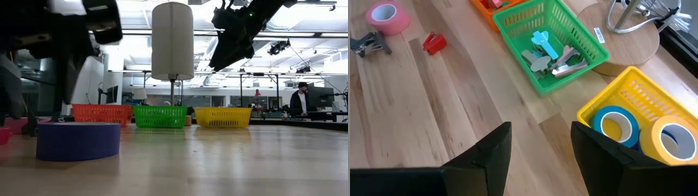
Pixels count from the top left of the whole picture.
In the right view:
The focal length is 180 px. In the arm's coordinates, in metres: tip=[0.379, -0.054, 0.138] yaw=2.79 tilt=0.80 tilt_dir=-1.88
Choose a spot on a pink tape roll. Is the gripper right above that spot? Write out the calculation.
Pink tape roll: at (387, 16)
Going straight down, the gripper lands at: (540, 157)
Offset right in the image ≈ -0.281 m
Offset up in the image ≈ 0.249 m
Image right, in the arm's axes = (cos(yaw), sin(yaw)) = (cos(2.79), sin(2.79)) = (-0.939, 0.344)
Image up, in the arm's axes = (-sin(yaw), cos(yaw)) = (-0.344, -0.939)
Move = offset right · image right + offset up · image up = -0.281 · (-0.939, 0.344) + 0.249 · (-0.344, -0.939) = (0.178, -0.330) m
Target = tip + move = (0.379, -0.054) + (0.178, -0.330) = (0.557, -0.384) m
Distance to move = √(0.178² + (-0.330)²) = 0.375 m
Lined up (within 0.02 m)? 0.375 ≥ 0.02, so no
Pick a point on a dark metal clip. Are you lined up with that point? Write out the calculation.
Dark metal clip: at (369, 44)
Going straight down, the gripper lands at: (540, 157)
Offset right in the image ≈ -0.293 m
Offset up in the image ≈ 0.184 m
Image right, in the arm's axes = (cos(yaw), sin(yaw)) = (cos(2.79), sin(2.79)) = (-0.939, 0.344)
Image up, in the arm's axes = (-sin(yaw), cos(yaw)) = (-0.344, -0.939)
Move = offset right · image right + offset up · image up = -0.293 · (-0.939, 0.344) + 0.184 · (-0.344, -0.939) = (0.212, -0.274) m
Target = tip + move = (0.379, -0.054) + (0.212, -0.274) = (0.591, -0.328) m
Distance to move = √(0.212² + (-0.274)²) = 0.346 m
Lined up (within 0.02 m)? 0.346 ≥ 0.02, so no
